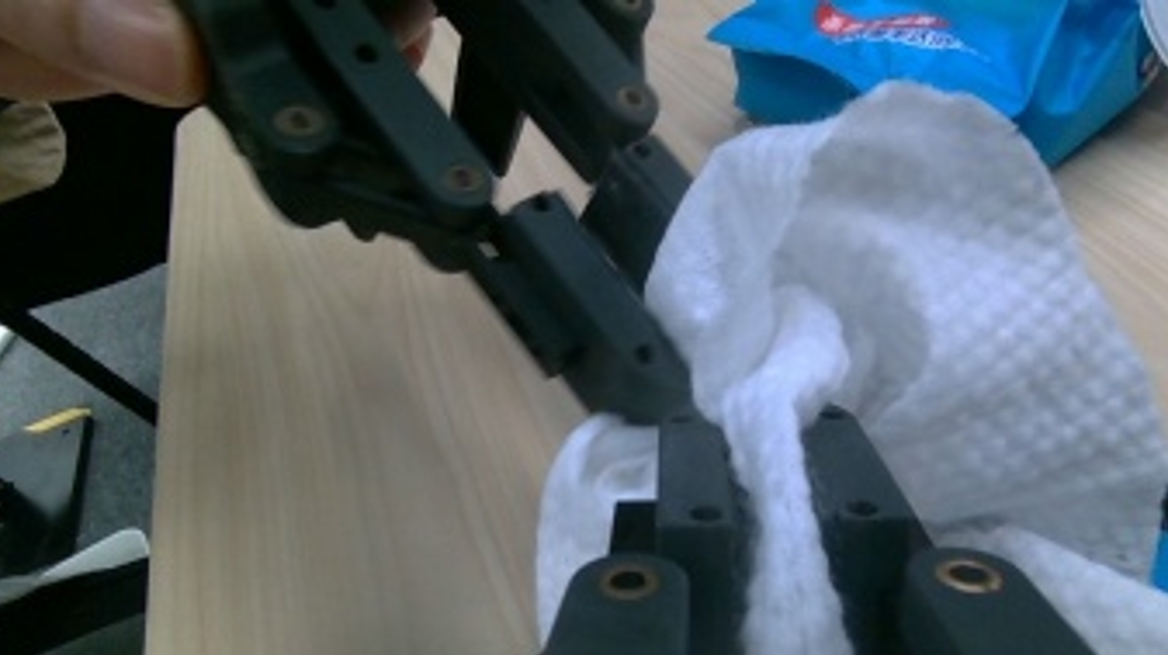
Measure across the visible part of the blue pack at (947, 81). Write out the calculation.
Real size ≈ 12.8 cm
Endpoints: (739, 81), (1145, 81)
Size in the image = 1145 - 739 = 406 px
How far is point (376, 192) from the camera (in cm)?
10.8
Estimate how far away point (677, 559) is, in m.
0.07
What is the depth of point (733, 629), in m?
0.07
